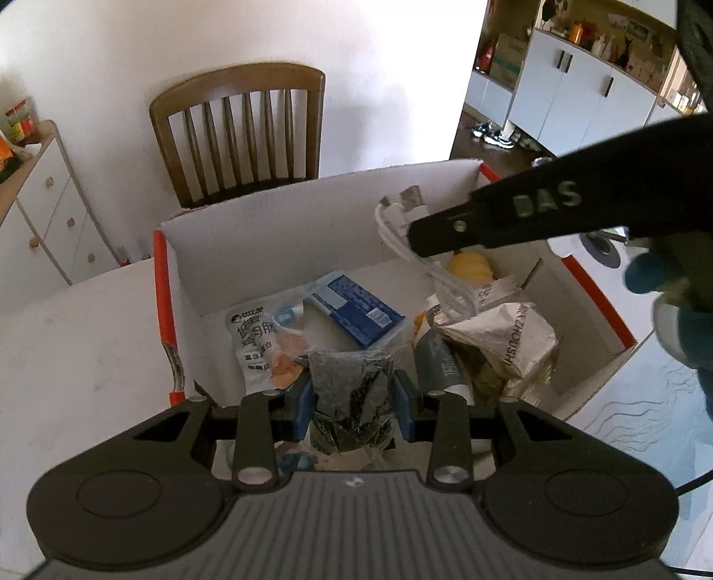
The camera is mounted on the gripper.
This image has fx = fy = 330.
quick q: pixel (223, 31) farther from cam than the crumpled foil bag @ (504, 344)? Yes or no?
yes
Depth check: is the blue packet @ (357, 308) in front of pixel (362, 124) from the camera's point of view? Yes or no?
yes
What is the distance between the crumpled foil bag @ (504, 344) and the blue packet @ (357, 308), measured point to point?
About 0.123 meters.
If you measured from the camera, how much farther would pixel (147, 271) be than the box @ (285, 232)?
0.057 meters farther.
For this image, is the camera closer to pixel (293, 176) or not, when compared with pixel (439, 444)? Yes or no?
no
From the camera, how far is pixel (441, 66)?
The camera is 0.868 meters from pixel (441, 66).
How long would a straight line from pixel (439, 444) to the box @ (285, 232) be?
Somewhere around 0.210 meters.
how far is pixel (362, 124) from pixel (509, 125) in real life
Approximately 1.831 meters.
